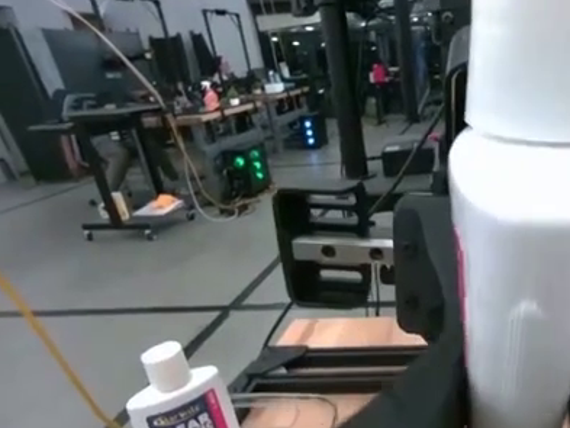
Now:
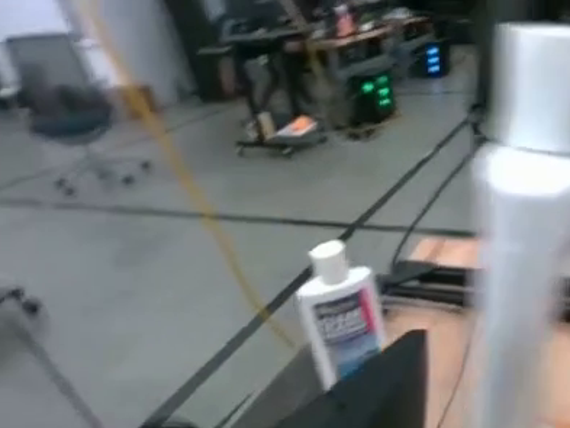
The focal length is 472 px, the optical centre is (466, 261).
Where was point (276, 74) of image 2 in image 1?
[131, 151]
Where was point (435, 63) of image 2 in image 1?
[311, 135]
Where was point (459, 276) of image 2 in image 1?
[335, 357]
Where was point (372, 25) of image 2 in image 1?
[240, 100]
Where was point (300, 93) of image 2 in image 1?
[163, 169]
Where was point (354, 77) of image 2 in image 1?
[225, 152]
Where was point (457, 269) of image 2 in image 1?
[332, 349]
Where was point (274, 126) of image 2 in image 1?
[131, 206]
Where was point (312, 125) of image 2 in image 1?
[177, 203]
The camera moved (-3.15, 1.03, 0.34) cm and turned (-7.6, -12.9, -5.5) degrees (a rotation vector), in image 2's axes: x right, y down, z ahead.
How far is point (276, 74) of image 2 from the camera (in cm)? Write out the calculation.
In image 1: (131, 151)
Lens distortion: small
With the camera's turn undone = (131, 151) rotated by (7.6, 12.9, 5.5) degrees = (274, 75)
Disparity in x = 274 - 276 = -2 px, too small to triangulate
Depth by eye ≈ 403.1 cm
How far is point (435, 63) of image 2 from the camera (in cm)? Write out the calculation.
In image 1: (311, 135)
Lens distortion: small
With the camera's turn undone = (311, 135) rotated by (7.6, 12.9, 5.5) degrees = (434, 63)
Disparity in x = 434 - 435 = -1 px, too small to triangulate
Depth by eye ≈ 531.9 cm
